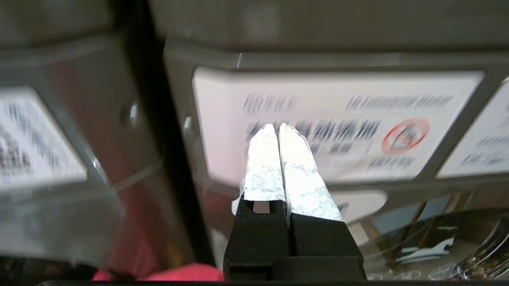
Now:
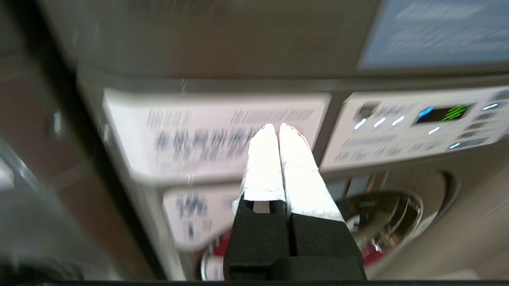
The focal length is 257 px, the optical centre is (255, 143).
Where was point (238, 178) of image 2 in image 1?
[333, 184]
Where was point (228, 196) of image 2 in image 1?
hidden
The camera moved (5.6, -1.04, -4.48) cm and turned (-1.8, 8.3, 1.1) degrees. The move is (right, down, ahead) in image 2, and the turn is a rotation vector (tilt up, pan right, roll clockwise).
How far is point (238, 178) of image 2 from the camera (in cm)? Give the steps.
In image 1: (333, 184)
Lens distortion: small
Without the rotation = (333, 184) rotated by (1.8, -8.3, -1.1) degrees = (294, 173)
Parallax in x = 294 - 238 = 56 px
Pixels from centre = 294 - 255 = 39 px
Depth = (focal length * move right - pixels from centre * move ahead) / parallax = (257 * 5.6 - 39 * (-4.48)) / 56 = (1439.2 - (-174.72)) / 56 = 1613.92 / 56 = 28.8 cm
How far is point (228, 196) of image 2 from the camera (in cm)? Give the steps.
In image 1: hidden, so can't triangulate
Depth by eye ~ 30.4 cm
